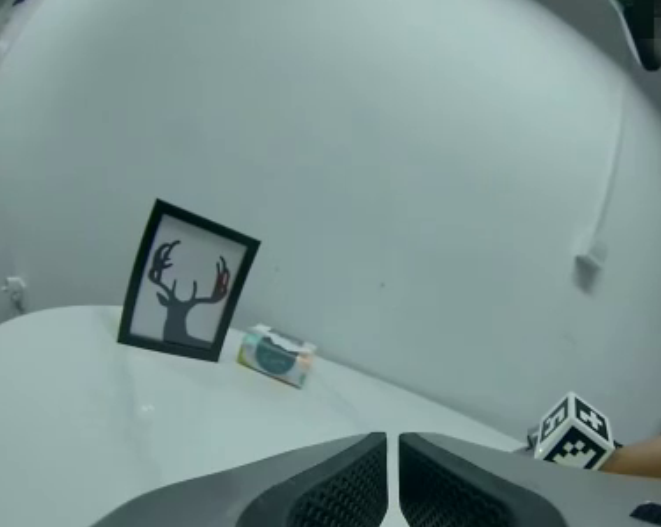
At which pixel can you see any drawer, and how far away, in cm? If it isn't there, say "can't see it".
can't see it
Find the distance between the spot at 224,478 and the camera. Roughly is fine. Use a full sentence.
From where the picture was taken, the spot at 224,478 is about 6 cm away.
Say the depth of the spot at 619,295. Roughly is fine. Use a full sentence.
The spot at 619,295 sits 55 cm from the camera.
